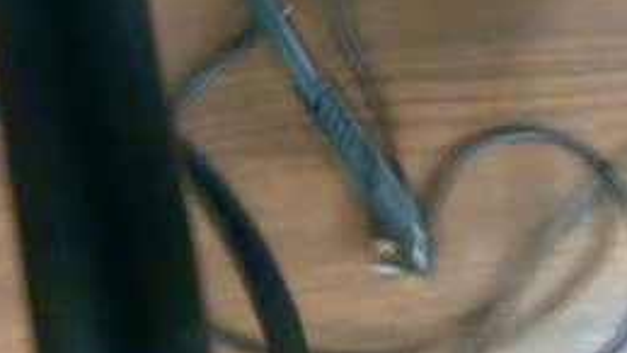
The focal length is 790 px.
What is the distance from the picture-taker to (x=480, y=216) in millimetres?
380

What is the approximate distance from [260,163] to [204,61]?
2.09 inches

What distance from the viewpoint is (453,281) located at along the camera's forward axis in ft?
1.220

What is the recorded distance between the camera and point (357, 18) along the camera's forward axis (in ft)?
1.259

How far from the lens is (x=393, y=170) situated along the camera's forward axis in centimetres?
37.5

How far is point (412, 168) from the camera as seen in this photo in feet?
1.237

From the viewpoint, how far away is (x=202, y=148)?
360 millimetres

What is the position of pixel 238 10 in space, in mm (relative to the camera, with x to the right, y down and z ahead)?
(-35, -76, 373)

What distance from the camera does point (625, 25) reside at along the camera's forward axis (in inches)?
16.19

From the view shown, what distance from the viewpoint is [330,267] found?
0.362 metres

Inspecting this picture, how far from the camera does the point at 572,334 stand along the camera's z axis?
0.379m

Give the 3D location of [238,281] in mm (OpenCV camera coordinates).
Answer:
(-34, 48, 351)

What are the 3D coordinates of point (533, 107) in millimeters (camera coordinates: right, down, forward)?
(110, -34, 394)

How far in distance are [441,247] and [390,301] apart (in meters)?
0.036
